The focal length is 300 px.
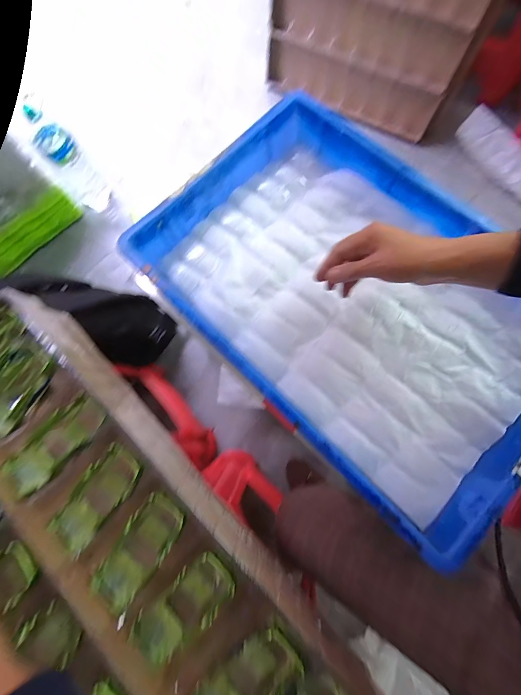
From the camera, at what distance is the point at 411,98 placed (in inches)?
39.45

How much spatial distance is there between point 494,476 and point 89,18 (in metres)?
2.482

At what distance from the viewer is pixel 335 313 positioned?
422 mm

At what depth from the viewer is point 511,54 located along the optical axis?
96.5 centimetres

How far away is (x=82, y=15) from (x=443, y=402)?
2.411m

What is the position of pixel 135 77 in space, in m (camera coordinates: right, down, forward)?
(-0.663, -1.433, 1.591)

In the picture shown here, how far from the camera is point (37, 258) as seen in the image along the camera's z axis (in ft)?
3.660

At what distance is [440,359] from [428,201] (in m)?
0.216

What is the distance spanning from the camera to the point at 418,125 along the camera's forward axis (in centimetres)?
104.5

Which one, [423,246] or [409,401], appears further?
[409,401]

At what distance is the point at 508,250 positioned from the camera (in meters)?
0.274

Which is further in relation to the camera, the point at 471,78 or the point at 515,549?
the point at 471,78

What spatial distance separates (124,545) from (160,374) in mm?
544

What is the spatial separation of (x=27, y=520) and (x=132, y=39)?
228.8 centimetres

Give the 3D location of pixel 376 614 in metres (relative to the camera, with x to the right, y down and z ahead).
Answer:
(0.138, 0.320, 0.359)

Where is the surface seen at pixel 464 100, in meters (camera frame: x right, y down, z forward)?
(0.794, -0.961, 1.167)

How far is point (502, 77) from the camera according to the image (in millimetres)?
1039

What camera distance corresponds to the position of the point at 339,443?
1.242 feet

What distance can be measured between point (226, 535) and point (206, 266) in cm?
35.4

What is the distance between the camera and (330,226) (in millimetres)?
459

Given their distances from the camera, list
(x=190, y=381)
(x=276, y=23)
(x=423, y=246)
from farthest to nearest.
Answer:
(x=276, y=23)
(x=190, y=381)
(x=423, y=246)

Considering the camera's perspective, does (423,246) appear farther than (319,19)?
No

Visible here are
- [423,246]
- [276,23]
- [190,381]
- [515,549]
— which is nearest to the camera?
[423,246]
